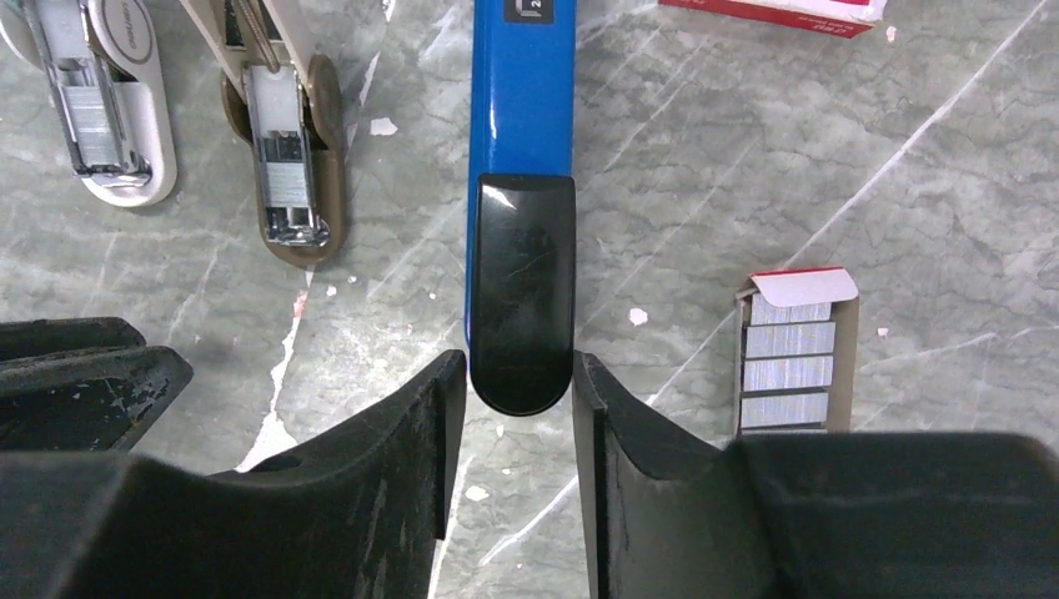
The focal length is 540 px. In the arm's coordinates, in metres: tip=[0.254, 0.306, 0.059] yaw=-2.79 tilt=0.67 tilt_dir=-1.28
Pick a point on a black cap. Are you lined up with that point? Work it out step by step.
Black cap: at (522, 300)
Where the gripper would land if lowered straight down: (518, 364)
Gap right in the image ≈ 0.001 m
Gap up in the image ≈ 0.020 m
Image right, in the arm's axes = (cos(yaw), sin(yaw)) = (cos(-2.79), sin(-2.79)) = (-0.939, -0.344)
Image up, in the arm's axes = (-sin(yaw), cos(yaw)) = (0.344, -0.939)
Move = gap right × image right + gap up × image up = 0.001 × (-0.939, -0.344) + 0.020 × (0.344, -0.939) = (0.006, -0.019) m
Goal = tip + move = (0.254, 0.306) + (0.006, -0.019) = (0.260, 0.287) m
Length of the move = √(0.006² + (-0.019)²) = 0.01992 m
Lined up (within 0.02 m)? 0.01992 < 0.02, so yes
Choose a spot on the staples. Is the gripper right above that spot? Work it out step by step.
Staples: at (791, 356)
Where the gripper would land if lowered straight down: (518, 364)
Gap right in the image ≈ 0.102 m
Gap up in the image ≈ -0.014 m
Image right, in the arm's axes = (cos(yaw), sin(yaw)) = (cos(-2.79), sin(-2.79)) = (-0.939, -0.344)
Image up, in the arm's axes = (-sin(yaw), cos(yaw)) = (0.344, -0.939)
Move = gap right × image right + gap up × image up = 0.102 × (-0.939, -0.344) + (-0.014) × (0.344, -0.939) = (-0.101, -0.022) m
Goal = tip + move = (0.254, 0.306) + (-0.101, -0.022) = (0.153, 0.284) m
Length of the move = √((-0.101)² + (-0.022)²) = 0.103 m
Lined up (within 0.02 m)? 0.103 ≥ 0.02, so no
